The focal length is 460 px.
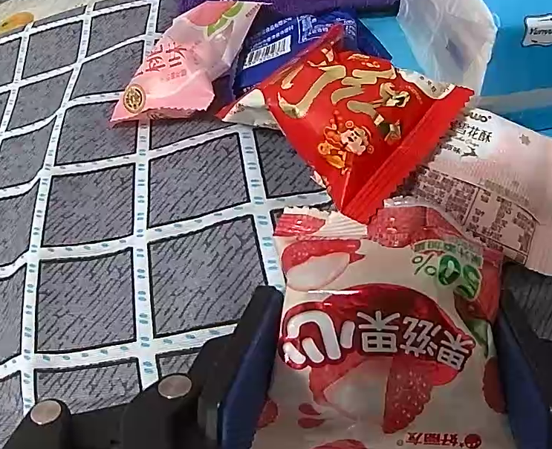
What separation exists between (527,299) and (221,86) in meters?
0.131

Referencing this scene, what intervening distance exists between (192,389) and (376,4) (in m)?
0.181

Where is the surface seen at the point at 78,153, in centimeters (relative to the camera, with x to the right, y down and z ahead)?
(-8.3, -2.7, 17.5)

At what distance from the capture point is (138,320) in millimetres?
131

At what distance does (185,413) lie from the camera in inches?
3.01

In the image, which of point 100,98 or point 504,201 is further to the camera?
point 100,98

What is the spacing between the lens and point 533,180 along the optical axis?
0.119 m

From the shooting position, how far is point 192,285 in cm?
13.5

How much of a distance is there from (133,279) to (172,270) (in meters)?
0.014

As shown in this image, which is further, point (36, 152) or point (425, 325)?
point (36, 152)

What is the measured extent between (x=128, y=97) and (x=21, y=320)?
0.311 feet

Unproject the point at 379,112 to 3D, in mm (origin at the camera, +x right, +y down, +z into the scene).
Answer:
(29, -32, 124)

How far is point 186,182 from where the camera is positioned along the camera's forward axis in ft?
0.522

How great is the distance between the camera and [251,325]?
99mm

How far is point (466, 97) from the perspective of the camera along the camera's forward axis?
0.415 feet

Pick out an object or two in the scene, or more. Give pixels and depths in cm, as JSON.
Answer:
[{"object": "red packet", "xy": [355, 120], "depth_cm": 12.4}, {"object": "white-and-red strawberry snack packet", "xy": [385, 336], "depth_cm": 9.3}]

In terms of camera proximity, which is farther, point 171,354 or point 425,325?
point 171,354

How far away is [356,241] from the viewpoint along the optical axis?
104 mm
